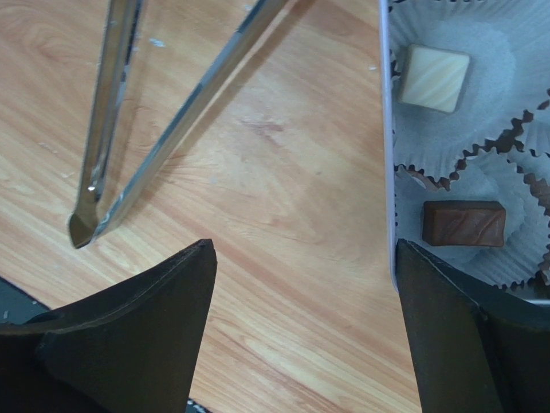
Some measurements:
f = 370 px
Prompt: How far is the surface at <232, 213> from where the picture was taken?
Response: 22.1 centimetres.

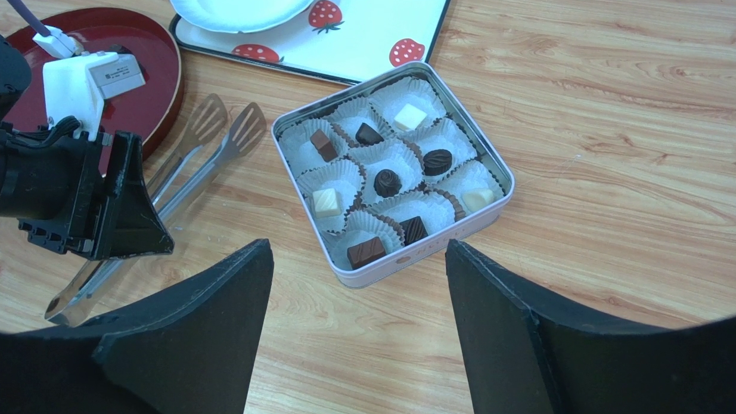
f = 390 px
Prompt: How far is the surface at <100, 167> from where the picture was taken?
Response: 29.7 centimetres.

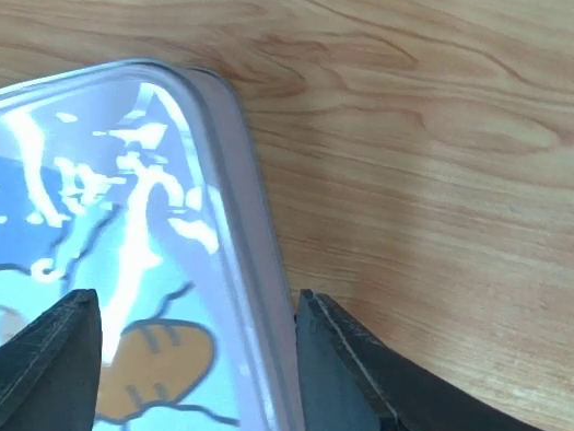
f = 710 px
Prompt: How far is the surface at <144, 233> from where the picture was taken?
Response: 19.9 centimetres.

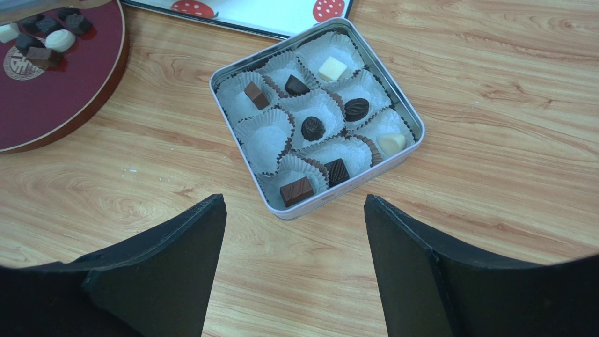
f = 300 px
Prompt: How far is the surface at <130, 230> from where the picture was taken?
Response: 35.0 centimetres.

